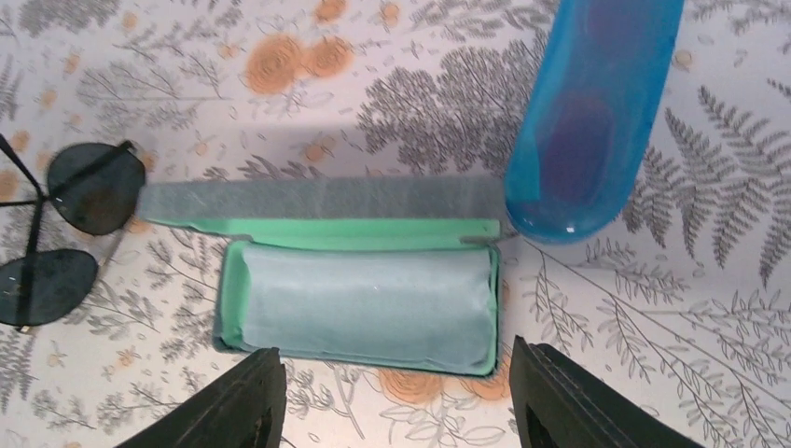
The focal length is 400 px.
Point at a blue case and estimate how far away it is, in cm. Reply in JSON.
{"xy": [597, 112], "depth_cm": 18.1}
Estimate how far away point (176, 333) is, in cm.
25.5
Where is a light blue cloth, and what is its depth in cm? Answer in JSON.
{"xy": [363, 299], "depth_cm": 22.4}
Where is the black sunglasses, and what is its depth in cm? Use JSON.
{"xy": [89, 191], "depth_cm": 29.3}
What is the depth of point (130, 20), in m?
0.33
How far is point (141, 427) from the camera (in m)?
0.25
